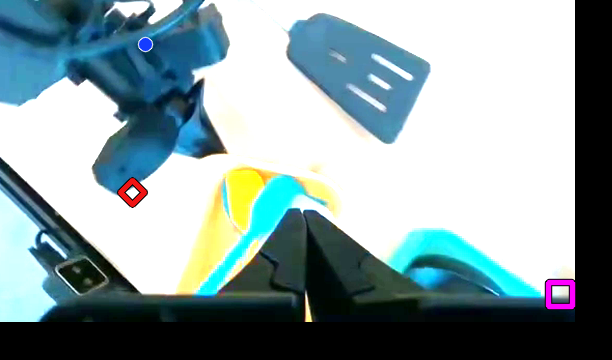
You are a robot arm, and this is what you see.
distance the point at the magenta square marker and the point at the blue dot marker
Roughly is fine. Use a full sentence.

The distance of the point at the magenta square marker from the point at the blue dot marker is about 43 centimetres.

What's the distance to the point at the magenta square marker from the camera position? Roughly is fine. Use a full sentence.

Judging by eye, the point at the magenta square marker is 33 centimetres from the camera.

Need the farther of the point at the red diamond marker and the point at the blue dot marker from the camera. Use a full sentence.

Of the point at the red diamond marker and the point at the blue dot marker, the one farther from the camera is the point at the red diamond marker.

